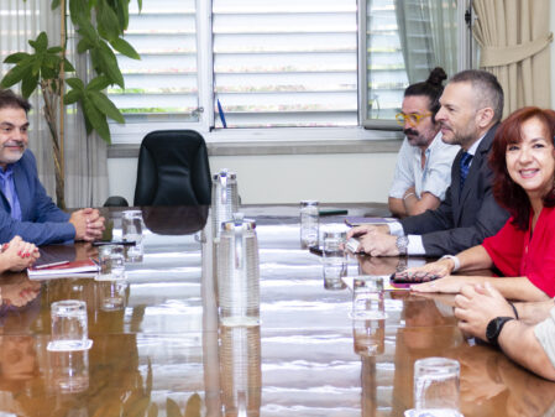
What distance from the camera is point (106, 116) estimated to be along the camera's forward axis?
18.7 feet

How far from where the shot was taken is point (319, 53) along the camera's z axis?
19.9ft

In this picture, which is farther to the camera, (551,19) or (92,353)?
(551,19)

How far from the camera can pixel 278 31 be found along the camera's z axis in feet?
19.6

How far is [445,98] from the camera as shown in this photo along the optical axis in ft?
11.7

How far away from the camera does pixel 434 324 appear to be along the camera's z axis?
74.7 inches

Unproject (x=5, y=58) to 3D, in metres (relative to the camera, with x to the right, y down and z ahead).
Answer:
(-1.67, -0.92, 5.33)

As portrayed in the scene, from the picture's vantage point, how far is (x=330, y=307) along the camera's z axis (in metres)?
2.06

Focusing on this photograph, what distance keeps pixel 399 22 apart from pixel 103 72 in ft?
6.43

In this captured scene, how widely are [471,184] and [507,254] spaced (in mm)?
569

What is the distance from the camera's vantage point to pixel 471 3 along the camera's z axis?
5521 mm

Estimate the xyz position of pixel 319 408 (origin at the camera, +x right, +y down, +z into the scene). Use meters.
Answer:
(0.06, 0.31, 1.34)

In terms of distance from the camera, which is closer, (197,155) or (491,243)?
(491,243)

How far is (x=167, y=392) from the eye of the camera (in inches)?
56.0

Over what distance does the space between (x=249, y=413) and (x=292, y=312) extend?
0.69 metres

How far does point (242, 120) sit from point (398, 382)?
4.75 m

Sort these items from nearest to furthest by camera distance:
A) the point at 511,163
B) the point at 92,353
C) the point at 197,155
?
the point at 92,353, the point at 511,163, the point at 197,155

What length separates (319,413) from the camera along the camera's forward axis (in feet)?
4.33

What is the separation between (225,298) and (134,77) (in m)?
4.25

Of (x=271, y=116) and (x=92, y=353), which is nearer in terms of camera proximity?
(x=92, y=353)

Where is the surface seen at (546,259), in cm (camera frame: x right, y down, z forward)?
(68, 13, 221)

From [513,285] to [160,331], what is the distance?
937mm

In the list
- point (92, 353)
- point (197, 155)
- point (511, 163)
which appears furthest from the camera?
point (197, 155)
